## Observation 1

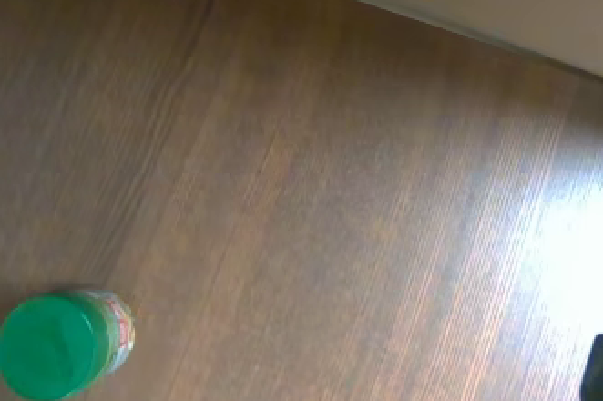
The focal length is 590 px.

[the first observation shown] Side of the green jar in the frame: left.
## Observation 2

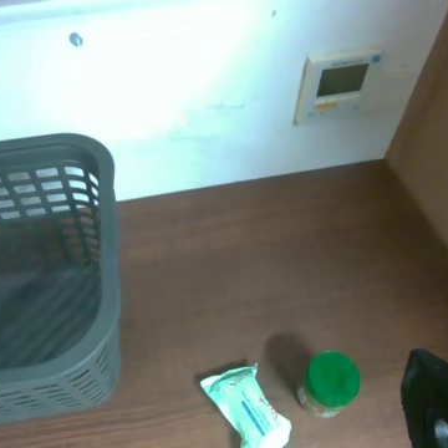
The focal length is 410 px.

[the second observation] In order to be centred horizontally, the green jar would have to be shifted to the left.
